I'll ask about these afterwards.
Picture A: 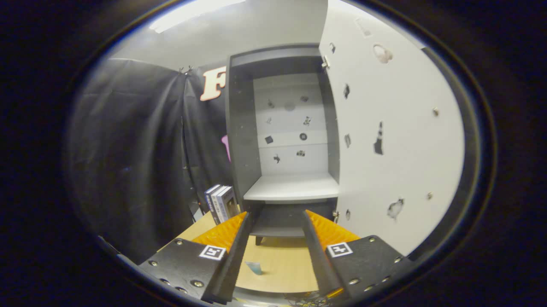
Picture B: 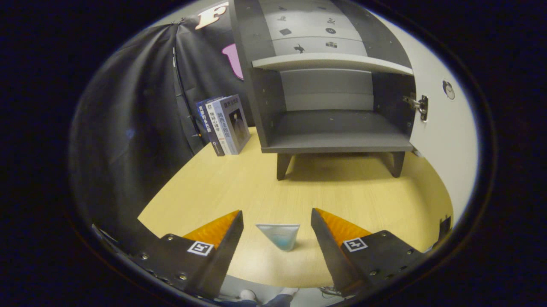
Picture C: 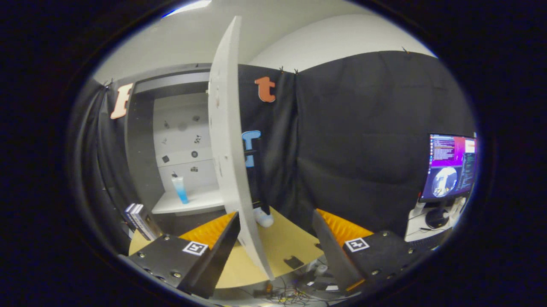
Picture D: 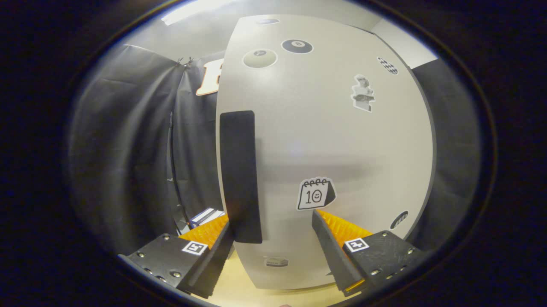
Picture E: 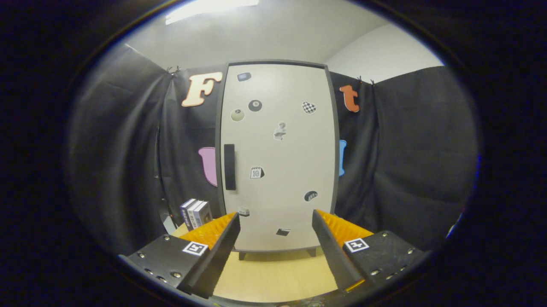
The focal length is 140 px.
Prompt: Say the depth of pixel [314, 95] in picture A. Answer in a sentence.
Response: The distance between the camera and pixel [314, 95] in picture A comes out to 64.6cm.

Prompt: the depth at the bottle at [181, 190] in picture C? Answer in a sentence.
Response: The bottle at [181, 190] in picture C has a depth from the camera of 47.2cm.

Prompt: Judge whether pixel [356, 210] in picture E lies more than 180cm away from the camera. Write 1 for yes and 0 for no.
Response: 0

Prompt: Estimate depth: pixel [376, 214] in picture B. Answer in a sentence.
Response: Pixel [376, 214] in picture B has a depth from the camera of 22.2cm.

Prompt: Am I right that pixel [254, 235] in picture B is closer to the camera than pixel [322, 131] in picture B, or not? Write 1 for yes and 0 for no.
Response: 1

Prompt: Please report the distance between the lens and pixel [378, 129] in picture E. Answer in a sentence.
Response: Relative to the camera, pixel [378, 129] in picture E sits at a depth of 92.4cm.

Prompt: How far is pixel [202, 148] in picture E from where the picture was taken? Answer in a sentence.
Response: Pixel [202, 148] in picture E appears at a camera distance of 78.2cm.

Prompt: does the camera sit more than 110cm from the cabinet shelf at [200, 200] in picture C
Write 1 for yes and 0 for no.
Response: 0

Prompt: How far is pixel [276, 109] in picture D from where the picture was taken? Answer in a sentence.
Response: Judging by eye, pixel [276, 109] in picture D is 13.7cm from the camera.

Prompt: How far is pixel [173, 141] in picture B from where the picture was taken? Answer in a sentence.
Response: Measured from the camera, pixel [173, 141] in picture B is 67.5cm away.

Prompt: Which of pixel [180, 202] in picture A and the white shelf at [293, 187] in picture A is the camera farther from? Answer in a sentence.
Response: Ranking pixel [180, 202] in picture A and the white shelf at [293, 187] in picture A by depth, the farther comes out as pixel [180, 202] in picture A.

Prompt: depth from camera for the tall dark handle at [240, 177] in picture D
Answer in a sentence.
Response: Relative to the camera, the tall dark handle at [240, 177] in picture D sits at a depth of 11.8cm.

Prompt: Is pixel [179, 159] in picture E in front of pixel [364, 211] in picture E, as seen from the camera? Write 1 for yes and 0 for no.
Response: 1

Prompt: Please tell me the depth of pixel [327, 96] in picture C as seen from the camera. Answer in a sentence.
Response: Relative to the camera, pixel [327, 96] in picture C sits at a depth of 94.4cm.

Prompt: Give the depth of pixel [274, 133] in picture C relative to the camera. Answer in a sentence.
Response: The z-distance from the camera to pixel [274, 133] in picture C is 118.9cm.

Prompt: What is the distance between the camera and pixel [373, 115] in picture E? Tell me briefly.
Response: Pixel [373, 115] in picture E sits 90.1cm from the camera.

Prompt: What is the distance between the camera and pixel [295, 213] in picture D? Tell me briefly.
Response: The depth of pixel [295, 213] in picture D is 14.3cm.

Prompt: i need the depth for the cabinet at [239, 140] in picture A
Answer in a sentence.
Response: The distance between the camera and the cabinet at [239, 140] in picture A comes out to 49.6cm.

